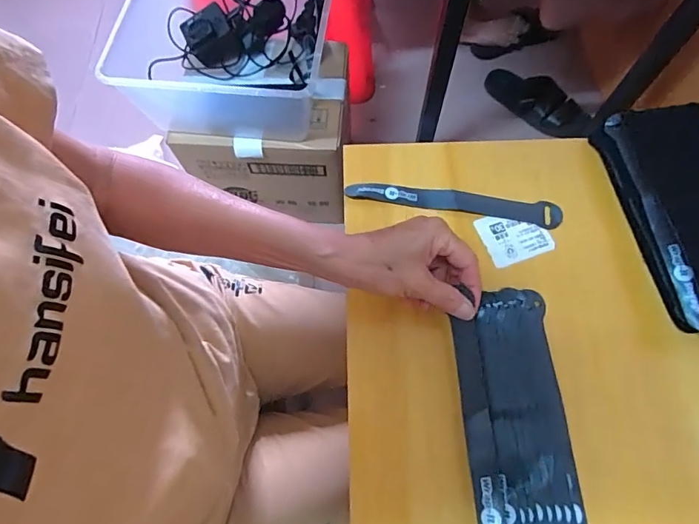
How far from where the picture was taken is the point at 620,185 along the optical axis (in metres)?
0.416

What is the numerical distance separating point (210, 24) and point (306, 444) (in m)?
0.659

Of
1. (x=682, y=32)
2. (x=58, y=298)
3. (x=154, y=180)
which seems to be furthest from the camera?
(x=682, y=32)

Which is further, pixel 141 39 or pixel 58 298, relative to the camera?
pixel 141 39

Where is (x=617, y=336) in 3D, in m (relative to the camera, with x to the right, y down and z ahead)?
(0.226, 0.060, 0.394)

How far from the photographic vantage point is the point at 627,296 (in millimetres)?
395

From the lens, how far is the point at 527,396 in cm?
36.9

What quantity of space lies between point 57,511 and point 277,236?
19.4 centimetres

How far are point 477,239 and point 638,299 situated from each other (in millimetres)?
141

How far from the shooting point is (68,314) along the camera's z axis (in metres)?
0.216

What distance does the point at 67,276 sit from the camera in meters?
0.218

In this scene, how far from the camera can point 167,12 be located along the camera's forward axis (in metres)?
0.724

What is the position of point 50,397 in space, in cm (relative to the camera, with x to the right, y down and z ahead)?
(-13.2, 5.8, 20.6)

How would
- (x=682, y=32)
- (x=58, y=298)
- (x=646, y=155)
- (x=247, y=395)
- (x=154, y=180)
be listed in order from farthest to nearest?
(x=682, y=32) > (x=247, y=395) > (x=646, y=155) > (x=154, y=180) > (x=58, y=298)

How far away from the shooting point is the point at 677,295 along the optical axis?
0.373 m

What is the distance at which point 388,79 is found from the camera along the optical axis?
1110 mm

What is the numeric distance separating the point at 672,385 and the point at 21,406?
1.456ft

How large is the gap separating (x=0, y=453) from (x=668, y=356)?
1.472ft

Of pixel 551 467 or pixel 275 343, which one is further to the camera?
pixel 275 343

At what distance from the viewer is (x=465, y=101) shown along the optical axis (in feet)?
3.726

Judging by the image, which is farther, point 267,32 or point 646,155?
point 267,32

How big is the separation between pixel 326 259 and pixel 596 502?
10.90 inches

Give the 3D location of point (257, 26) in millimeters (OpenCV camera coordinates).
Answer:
(-167, -431, 773)
